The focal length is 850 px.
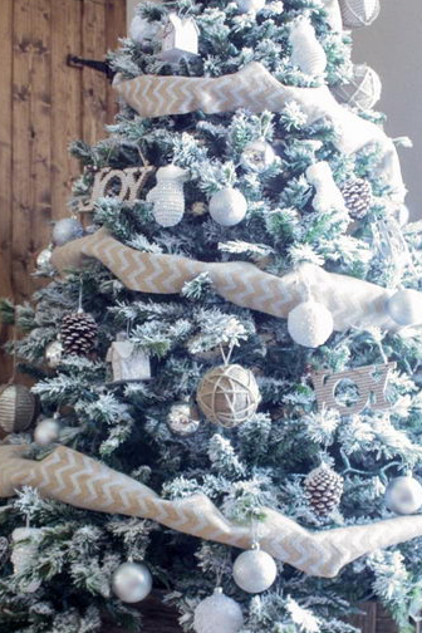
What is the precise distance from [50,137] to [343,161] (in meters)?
1.30

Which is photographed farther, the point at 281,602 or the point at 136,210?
the point at 136,210

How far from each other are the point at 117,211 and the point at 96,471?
0.52 metres

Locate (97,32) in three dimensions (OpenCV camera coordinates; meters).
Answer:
(-0.38, -0.95, 2.88)

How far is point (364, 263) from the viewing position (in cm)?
165

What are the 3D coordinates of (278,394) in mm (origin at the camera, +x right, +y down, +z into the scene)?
(127, 148, 1604)

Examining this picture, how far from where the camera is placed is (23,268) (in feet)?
8.77

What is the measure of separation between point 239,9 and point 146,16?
0.25 metres

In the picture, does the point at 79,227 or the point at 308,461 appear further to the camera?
the point at 79,227

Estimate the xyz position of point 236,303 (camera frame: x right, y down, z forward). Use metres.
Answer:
(0.05, -0.02, 1.59)

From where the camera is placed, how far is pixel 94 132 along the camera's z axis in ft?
9.36

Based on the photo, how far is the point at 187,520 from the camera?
56.9 inches

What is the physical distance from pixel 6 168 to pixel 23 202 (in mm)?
113

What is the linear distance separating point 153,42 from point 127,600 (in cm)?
119

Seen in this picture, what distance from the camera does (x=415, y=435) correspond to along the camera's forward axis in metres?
1.67

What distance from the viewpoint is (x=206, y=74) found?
1.78 m

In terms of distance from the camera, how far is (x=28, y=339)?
1844 millimetres

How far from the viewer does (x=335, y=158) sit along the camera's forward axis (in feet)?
5.77

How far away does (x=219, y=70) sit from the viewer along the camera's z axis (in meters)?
1.78

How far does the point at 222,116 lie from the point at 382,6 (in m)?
0.97
